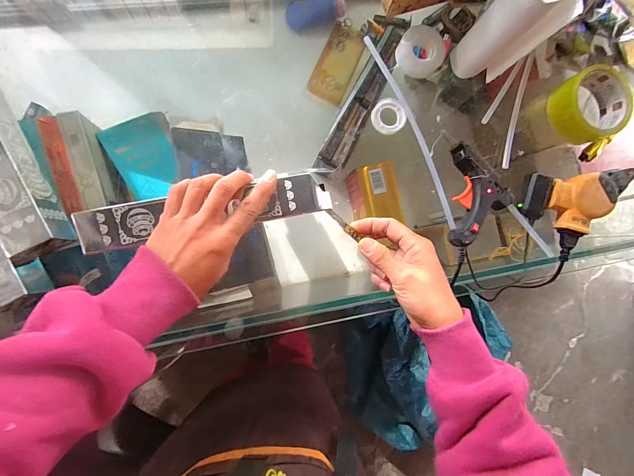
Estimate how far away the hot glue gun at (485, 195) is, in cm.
37.8
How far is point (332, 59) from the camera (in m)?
0.615
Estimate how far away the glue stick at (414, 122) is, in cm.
38.9
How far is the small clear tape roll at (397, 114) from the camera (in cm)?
38.4
